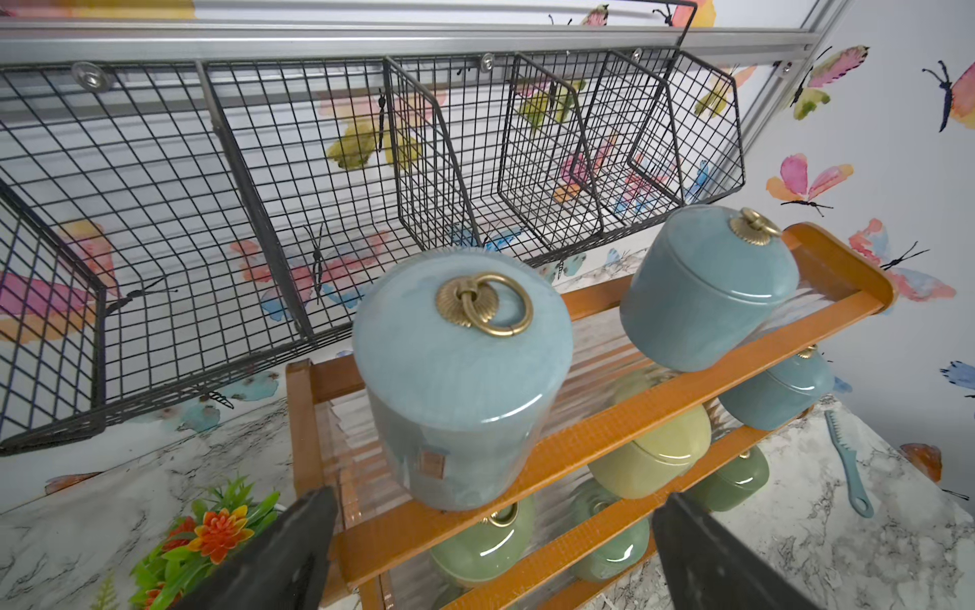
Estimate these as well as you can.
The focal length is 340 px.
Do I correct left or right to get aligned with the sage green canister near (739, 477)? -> right
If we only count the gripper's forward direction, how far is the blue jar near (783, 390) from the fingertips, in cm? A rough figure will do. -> 20 cm
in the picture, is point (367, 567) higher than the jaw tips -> no
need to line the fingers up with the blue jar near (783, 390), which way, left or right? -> right
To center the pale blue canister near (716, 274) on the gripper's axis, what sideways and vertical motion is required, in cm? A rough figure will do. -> 12 cm to the right and 2 cm up
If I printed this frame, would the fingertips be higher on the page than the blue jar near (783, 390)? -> no
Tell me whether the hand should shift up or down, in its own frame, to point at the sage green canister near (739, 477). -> down
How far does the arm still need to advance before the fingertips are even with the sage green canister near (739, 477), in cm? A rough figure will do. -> 21 cm
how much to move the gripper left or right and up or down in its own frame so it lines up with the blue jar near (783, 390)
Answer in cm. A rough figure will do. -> 28 cm to the right and 12 cm down
